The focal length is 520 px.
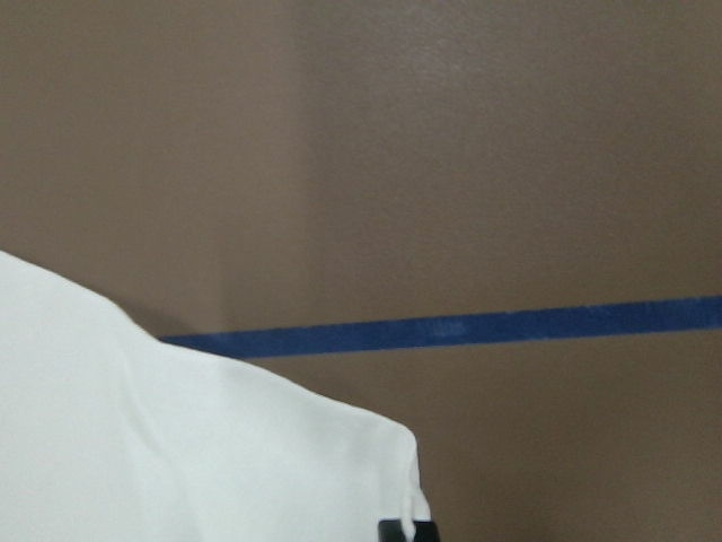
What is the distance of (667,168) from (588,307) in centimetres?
5.0

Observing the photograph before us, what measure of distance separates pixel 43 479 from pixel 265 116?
159 mm

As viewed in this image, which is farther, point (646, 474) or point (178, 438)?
point (178, 438)

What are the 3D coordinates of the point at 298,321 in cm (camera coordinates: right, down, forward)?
(-2.2, 1.8, 18.3)

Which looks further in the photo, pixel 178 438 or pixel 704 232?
pixel 178 438

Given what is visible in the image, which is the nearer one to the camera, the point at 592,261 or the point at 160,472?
the point at 592,261

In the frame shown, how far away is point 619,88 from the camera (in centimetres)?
16.7

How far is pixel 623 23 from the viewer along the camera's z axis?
0.167 m

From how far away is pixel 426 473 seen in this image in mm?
176

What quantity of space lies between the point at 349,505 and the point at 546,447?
0.220 ft

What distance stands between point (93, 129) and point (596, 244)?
0.184 m

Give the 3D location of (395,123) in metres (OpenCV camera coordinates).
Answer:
(0.011, -0.050, 0.178)

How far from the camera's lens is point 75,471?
19.5 centimetres

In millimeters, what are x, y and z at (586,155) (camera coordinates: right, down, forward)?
(72, -37, 168)

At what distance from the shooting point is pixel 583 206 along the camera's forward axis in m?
0.168

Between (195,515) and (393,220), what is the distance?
0.414ft

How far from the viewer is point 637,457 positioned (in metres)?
0.166

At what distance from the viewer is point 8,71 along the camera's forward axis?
0.660ft

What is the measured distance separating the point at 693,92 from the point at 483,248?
81 millimetres

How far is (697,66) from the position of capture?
16.3 cm

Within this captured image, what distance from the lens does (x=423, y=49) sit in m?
0.177
